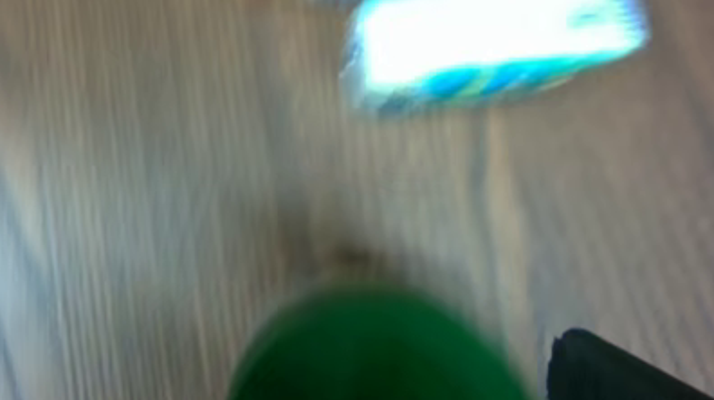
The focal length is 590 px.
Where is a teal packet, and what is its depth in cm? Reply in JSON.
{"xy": [487, 36], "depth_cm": 15.8}
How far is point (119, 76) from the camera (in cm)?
21.4
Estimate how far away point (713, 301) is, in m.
0.191
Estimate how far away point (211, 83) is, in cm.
21.2
